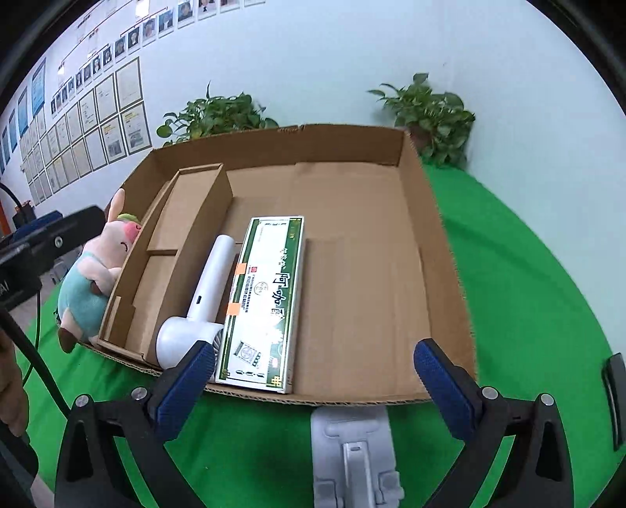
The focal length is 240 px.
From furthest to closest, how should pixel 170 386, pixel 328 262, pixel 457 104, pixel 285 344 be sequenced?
pixel 457 104, pixel 328 262, pixel 285 344, pixel 170 386

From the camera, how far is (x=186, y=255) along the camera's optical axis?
9.05 inches

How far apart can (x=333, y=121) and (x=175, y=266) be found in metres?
1.040

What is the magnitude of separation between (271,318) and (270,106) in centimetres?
109.5

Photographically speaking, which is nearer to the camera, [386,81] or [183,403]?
[183,403]

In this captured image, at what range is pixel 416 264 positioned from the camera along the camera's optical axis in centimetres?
24.2

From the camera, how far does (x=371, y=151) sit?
0.321 m

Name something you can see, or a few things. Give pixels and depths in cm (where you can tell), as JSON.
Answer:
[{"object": "pink plush pig", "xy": [97, 265]}, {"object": "pale grey stand", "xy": [352, 449]}, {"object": "open cardboard box", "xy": [273, 145], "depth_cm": 32.7}, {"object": "green-and-white carton", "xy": [266, 297], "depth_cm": 20.8}, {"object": "green cloth", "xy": [528, 273]}, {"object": "white hair dryer", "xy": [207, 273], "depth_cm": 23.3}]

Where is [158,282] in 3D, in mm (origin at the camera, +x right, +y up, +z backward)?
(-175, -12, -223)

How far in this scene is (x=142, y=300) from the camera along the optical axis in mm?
213

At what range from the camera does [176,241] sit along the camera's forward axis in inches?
9.33

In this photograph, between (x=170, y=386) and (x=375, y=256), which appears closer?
(x=170, y=386)

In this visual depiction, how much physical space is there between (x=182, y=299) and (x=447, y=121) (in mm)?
972

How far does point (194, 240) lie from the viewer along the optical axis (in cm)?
24.3

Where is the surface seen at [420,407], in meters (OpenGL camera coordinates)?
(0.107, -0.139, -0.200)

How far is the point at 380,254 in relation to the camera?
255mm

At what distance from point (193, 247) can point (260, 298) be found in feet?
0.350

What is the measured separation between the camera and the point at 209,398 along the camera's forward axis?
0.212m
